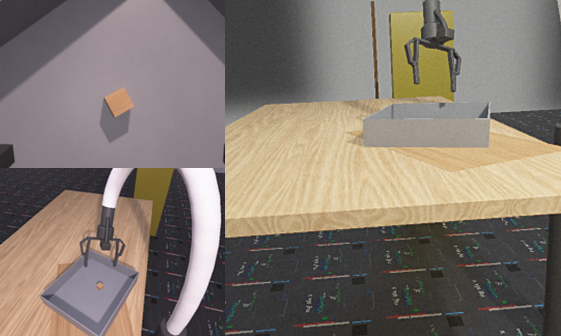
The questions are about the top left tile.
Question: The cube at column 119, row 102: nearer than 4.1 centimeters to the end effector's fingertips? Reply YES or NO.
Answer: NO

